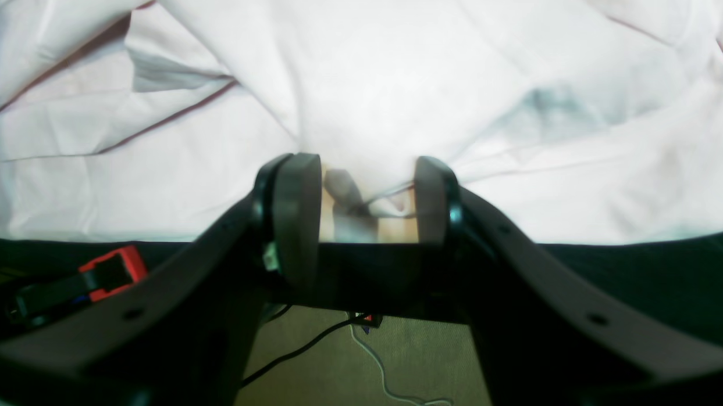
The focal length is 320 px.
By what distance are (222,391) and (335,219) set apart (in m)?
0.101

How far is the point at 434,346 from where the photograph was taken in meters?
0.972

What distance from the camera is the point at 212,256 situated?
0.072 m

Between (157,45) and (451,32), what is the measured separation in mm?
127

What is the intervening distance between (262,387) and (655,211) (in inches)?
53.65

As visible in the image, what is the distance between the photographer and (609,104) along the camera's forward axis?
120 millimetres

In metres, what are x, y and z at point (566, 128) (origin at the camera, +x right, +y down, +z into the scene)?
(0.084, -0.031, 0.129)

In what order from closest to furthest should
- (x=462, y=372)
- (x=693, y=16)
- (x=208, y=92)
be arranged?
(x=693, y=16) → (x=208, y=92) → (x=462, y=372)

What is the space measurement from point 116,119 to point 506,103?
201 mm

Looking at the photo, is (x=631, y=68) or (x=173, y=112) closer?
(x=631, y=68)

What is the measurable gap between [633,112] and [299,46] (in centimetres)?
13.7

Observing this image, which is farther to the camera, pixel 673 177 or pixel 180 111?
pixel 180 111

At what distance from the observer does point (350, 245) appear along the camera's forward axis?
0.565 ft

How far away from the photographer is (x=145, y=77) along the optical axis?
157 millimetres

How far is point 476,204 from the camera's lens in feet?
0.291

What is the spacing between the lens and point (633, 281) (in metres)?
0.140

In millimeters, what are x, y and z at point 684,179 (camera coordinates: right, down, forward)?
(131, -9, 126)

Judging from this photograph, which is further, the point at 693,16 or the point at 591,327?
the point at 693,16

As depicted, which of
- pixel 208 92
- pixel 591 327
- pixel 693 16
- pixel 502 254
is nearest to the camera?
pixel 591 327

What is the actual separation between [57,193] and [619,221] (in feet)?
1.061

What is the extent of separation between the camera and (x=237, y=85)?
166 mm

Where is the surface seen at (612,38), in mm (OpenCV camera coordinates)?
(90, -59, 113)

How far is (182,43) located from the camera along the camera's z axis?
142 millimetres
